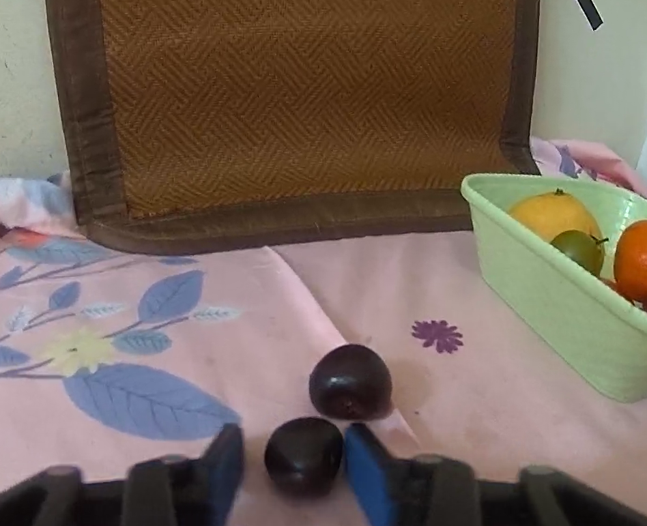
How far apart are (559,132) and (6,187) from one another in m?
0.50

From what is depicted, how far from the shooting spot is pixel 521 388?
0.20m

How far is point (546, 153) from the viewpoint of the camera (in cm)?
44.8

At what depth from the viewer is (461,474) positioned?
9.5cm

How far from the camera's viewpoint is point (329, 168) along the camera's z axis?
0.37 meters

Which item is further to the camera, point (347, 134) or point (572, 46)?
point (572, 46)

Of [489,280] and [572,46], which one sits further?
[572,46]

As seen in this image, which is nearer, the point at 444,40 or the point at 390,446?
the point at 390,446

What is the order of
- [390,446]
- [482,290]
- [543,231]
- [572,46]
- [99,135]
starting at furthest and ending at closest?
[572,46]
[99,135]
[482,290]
[543,231]
[390,446]

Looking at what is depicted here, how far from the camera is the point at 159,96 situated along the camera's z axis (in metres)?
0.32

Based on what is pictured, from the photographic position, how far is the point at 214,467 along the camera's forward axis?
107 millimetres

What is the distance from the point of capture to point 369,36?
34.5cm

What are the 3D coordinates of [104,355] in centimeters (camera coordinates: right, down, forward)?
(-9.1, 3.7, 19.4)

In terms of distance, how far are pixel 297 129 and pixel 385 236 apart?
0.11 m

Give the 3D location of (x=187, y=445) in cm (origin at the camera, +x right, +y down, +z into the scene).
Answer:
(-4.6, 6.1, 15.9)

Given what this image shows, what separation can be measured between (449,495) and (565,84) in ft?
1.61

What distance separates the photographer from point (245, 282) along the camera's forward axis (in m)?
0.26

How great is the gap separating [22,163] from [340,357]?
0.28 m

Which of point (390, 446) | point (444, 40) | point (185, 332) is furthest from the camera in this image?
point (444, 40)

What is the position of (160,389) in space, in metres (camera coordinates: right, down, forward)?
(-0.061, 0.047, 0.181)

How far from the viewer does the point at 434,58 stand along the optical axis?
0.37 meters

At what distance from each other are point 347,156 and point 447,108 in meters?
0.10

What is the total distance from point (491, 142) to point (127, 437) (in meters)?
0.39
